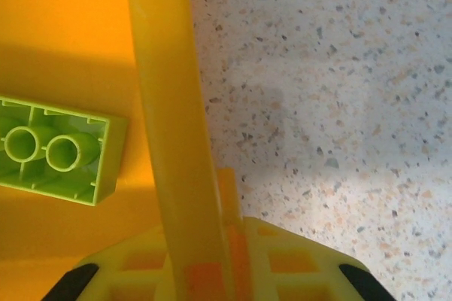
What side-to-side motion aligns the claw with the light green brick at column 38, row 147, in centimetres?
It comes to 6.7 cm to the left.
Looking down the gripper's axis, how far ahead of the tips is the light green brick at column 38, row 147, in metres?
That'd be 0.026 m.
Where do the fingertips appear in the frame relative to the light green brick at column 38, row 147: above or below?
The fingertips appear below the light green brick at column 38, row 147 in the frame.
